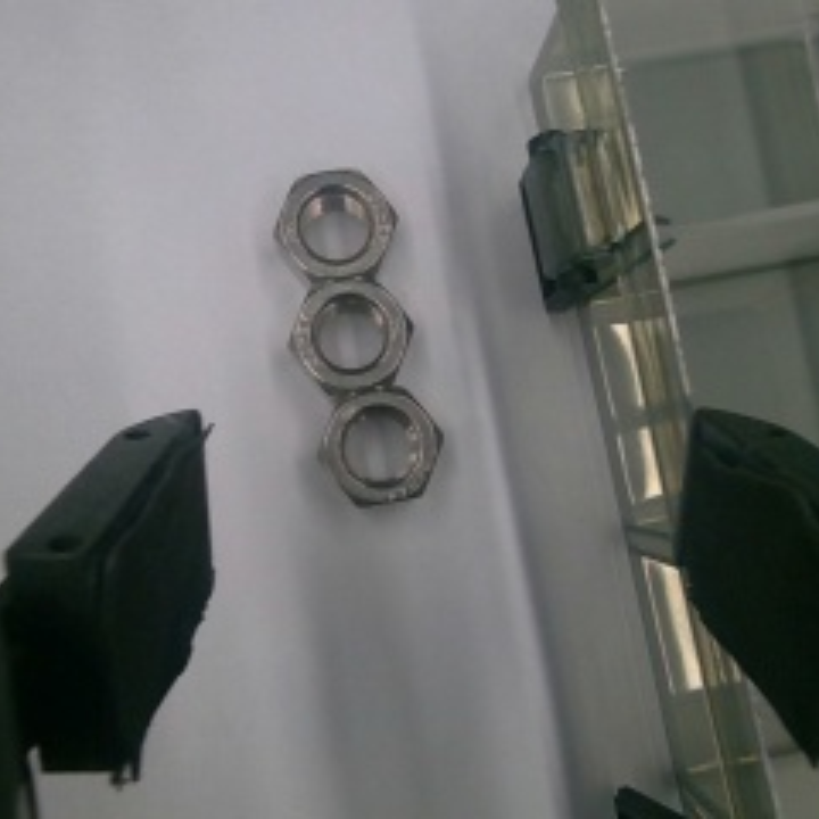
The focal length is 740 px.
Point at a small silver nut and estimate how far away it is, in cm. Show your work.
Position in the image: (332, 192)
Edges: (278, 226), (394, 226)
Span in the image = 394 − 278 = 116 px
Real span ≈ 2.2 cm
Distance = focal length × real span ÷ span in the image = 740 × 2.2 ÷ 116 = 14.0 cm
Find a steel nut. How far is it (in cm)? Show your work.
Position in the image: (349, 295)
Edges: (297, 316), (402, 358)
Span in the image = √((402 − 297)² + (358 − 316)²) = 113 px
Real span ≈ 2.1 cm
Distance = focal length × real span ÷ span in the image = 740 × 2.1 ÷ 113 = 13.8 cm
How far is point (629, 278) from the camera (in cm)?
11.6
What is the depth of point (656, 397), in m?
0.114
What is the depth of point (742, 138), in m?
0.154
